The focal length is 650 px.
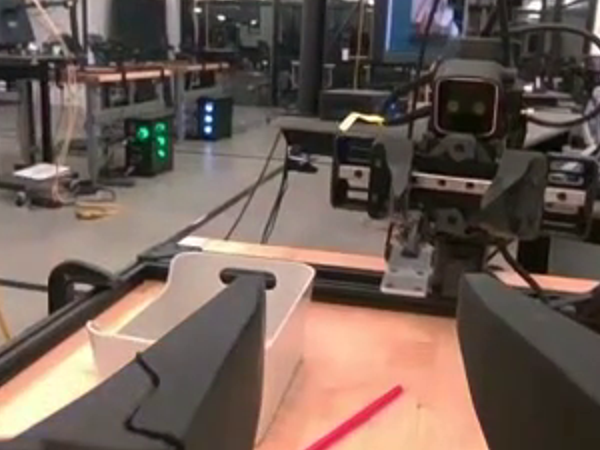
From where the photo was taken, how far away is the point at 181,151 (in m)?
5.866

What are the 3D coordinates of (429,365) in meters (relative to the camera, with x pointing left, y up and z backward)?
(-0.120, -0.130, -0.607)

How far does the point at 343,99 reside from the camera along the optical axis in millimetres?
1195

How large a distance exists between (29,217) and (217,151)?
7.003ft

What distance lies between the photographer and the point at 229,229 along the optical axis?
358.9 cm

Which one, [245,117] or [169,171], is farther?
[245,117]

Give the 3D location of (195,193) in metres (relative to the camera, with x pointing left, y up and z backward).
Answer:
(0.748, 0.232, -4.633)

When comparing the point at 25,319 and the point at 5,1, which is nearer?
the point at 25,319

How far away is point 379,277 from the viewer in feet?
2.552

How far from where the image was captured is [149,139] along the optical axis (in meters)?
5.012

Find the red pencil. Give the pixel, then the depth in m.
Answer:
(339, 435), 0.490 m

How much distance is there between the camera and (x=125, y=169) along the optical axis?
5019 millimetres

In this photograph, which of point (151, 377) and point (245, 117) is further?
point (245, 117)

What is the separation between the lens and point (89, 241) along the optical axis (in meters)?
3.542

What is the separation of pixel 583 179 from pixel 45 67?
433.8 cm

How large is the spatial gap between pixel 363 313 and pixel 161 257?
10.10 inches

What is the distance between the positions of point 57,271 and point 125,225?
10.536ft

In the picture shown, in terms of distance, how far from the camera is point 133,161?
16.560 ft
